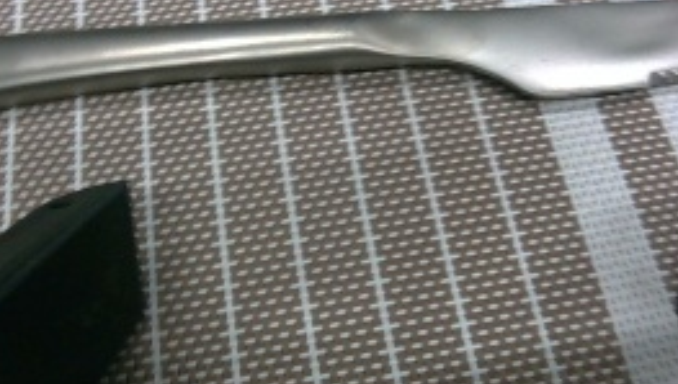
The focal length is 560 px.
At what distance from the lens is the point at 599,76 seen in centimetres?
10.6

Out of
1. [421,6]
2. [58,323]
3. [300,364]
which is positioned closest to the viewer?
[58,323]

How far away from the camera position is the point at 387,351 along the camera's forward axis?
0.305 ft

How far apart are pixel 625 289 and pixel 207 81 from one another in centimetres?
8.7

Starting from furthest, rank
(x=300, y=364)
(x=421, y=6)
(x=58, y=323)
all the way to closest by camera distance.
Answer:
(x=421, y=6) → (x=300, y=364) → (x=58, y=323)

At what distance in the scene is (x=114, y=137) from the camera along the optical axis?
109mm

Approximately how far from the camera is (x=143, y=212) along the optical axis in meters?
0.103

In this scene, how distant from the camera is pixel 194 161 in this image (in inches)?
4.20

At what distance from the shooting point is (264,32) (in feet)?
0.359

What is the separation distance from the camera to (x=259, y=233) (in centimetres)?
10.1

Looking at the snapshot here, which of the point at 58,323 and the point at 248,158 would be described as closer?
the point at 58,323

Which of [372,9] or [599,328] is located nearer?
[599,328]

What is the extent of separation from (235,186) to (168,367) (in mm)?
33

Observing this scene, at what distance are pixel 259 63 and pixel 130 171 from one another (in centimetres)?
3.2

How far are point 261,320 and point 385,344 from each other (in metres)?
0.021

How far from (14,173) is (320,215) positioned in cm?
5.9

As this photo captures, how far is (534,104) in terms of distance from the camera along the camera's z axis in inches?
4.27

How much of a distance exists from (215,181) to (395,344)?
4.4 cm

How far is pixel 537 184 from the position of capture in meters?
0.103

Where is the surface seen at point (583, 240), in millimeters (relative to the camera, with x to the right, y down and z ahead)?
(44, 9, 99)

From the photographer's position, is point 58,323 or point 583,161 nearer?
point 58,323

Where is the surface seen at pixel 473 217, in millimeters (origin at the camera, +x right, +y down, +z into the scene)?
(24, 5, 101)

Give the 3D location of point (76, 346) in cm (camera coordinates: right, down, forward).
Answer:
(-3.3, 1.9, 7.1)
